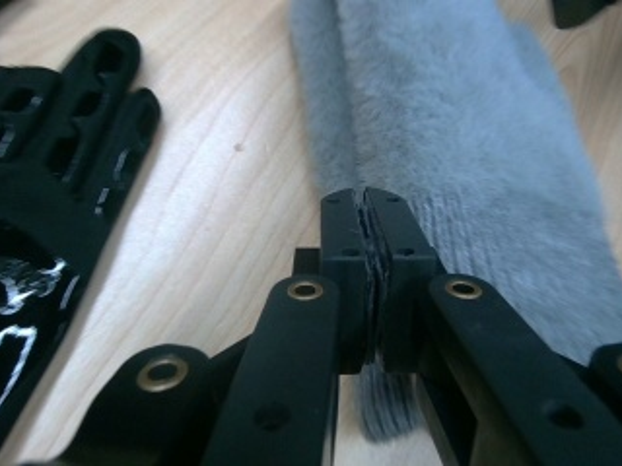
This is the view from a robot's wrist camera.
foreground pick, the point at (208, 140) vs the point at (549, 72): point at (208, 140)
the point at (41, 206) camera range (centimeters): 15.4
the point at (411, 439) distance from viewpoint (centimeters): 14.8
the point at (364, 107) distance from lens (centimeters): 16.8
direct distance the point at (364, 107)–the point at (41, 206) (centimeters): 12.5
